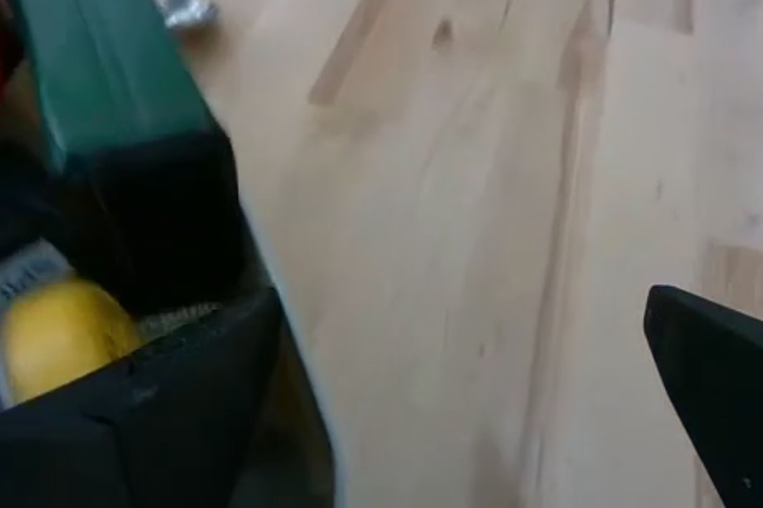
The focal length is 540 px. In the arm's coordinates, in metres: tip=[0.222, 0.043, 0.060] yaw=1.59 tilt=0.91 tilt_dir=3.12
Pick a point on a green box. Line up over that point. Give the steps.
Green box: at (105, 63)
Where the gripper would land: (432, 403)
Gap right in the image ≈ -0.066 m
Gap up in the image ≈ 0.030 m
Image right, in the arm's axes = (cos(yaw), sin(yaw)) = (cos(1.59), sin(1.59)) = (-0.019, 1.000)
Image up, in the arm's axes = (-sin(yaw), cos(yaw)) = (-1.000, -0.019)
Move = gap right × image right + gap up × image up = -0.066 × (-0.019, 1.000) + 0.030 × (-1.000, -0.019) = (-0.029, -0.067) m
Goal = tip + move = (0.222, 0.043) + (-0.029, -0.067) = (0.193, -0.024) m
Length of the move = √((-0.029)² + (-0.067)²) = 0.073 m
Lined up before moving (within 0.02 m)? 0.073 ≥ 0.02, so no
